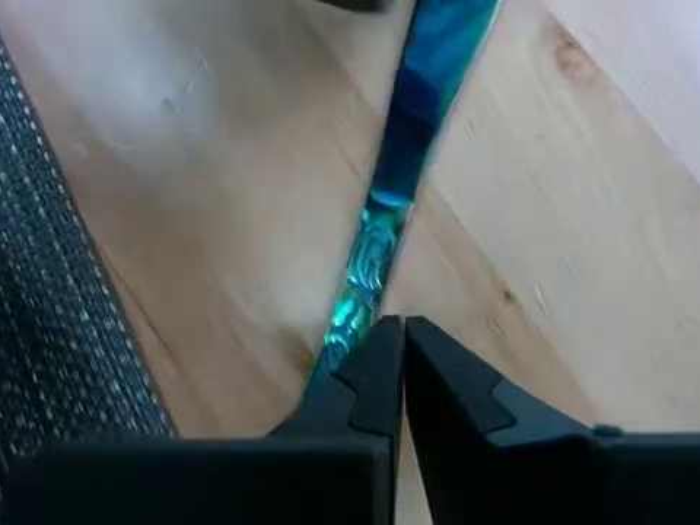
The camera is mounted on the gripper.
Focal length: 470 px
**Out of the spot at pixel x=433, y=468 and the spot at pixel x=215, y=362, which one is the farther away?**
The spot at pixel x=215, y=362, by depth.

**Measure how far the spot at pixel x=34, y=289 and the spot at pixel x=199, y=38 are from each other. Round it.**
Looks like 8 cm.

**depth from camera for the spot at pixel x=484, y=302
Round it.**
Depth: 10 cm.

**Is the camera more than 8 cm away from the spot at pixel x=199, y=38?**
yep

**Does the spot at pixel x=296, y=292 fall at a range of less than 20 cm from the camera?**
yep

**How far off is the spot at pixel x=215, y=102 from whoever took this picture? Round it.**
The camera is 12 cm from the spot at pixel x=215, y=102.

